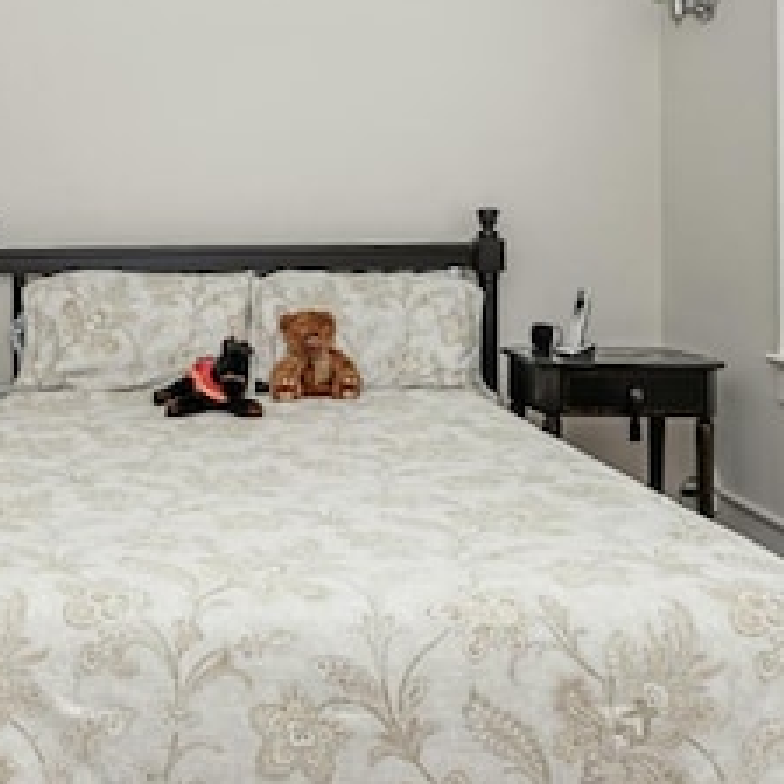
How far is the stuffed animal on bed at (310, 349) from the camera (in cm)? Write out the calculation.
Endpoints: (269, 378), (362, 378)
True span ≈ 25.7 cm
Span in the image = 362 - 269 = 93 px
Focal length ≈ 1280 px
Depth = focal length × true span / span in the image = 1280 × 25.7 / 93 = 353.7 cm
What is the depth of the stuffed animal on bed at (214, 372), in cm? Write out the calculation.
Endpoints: (153, 402), (261, 402)
True span ≈ 27.8 cm
Span in the image = 261 - 153 = 108 px
Depth = focal length × true span / span in the image = 1280 × 27.8 / 108 = 329.5 cm
